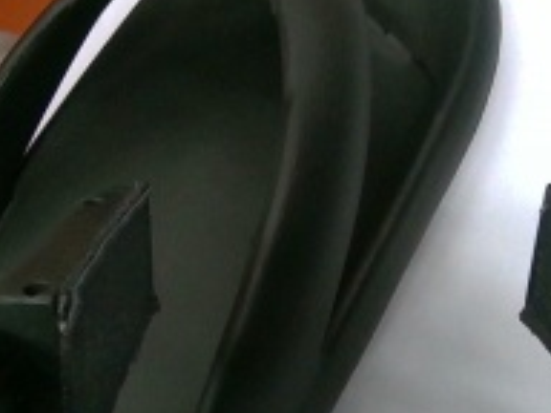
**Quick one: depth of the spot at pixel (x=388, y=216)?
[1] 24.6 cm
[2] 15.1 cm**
2

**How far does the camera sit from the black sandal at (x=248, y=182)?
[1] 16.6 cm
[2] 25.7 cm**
1

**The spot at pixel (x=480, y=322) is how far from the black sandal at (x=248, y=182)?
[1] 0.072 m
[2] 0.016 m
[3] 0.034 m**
1

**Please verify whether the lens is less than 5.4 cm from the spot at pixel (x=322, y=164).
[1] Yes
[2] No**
2

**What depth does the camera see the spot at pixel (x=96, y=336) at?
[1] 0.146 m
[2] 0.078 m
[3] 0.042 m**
2

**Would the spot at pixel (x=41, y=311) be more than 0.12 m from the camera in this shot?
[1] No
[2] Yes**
1

